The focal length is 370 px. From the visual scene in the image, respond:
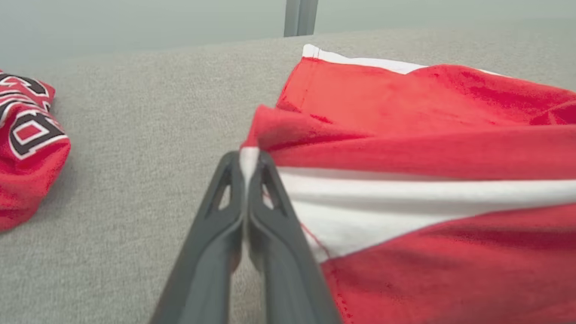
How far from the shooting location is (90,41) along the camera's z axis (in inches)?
24.92

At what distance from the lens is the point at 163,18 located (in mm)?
661

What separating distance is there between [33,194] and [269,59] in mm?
270

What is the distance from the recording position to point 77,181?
8.98 inches

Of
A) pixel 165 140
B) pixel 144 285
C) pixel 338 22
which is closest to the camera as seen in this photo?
pixel 144 285

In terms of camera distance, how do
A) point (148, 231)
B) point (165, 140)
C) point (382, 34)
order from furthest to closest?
point (382, 34) > point (165, 140) > point (148, 231)

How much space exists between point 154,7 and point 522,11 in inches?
35.54

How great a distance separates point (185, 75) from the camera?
1.151ft

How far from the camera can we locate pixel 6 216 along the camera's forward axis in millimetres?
189

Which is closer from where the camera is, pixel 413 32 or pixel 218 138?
pixel 218 138

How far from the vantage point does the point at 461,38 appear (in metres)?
0.487

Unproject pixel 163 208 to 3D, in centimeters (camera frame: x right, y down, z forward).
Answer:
(-7.6, 2.9, 22.0)

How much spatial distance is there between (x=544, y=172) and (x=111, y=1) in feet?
2.230

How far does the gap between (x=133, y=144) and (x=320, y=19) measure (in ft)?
2.097

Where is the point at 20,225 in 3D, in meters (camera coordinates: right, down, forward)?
(-0.158, 0.039, 0.198)

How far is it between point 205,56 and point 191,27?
1.139 feet

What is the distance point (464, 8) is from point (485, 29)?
0.453 metres

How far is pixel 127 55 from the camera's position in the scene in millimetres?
390

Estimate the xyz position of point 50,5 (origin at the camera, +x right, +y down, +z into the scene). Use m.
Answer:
(-0.412, -0.274, 0.573)

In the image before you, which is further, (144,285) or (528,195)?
(144,285)

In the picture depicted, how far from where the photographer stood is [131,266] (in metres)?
0.191

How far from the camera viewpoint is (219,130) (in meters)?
0.282
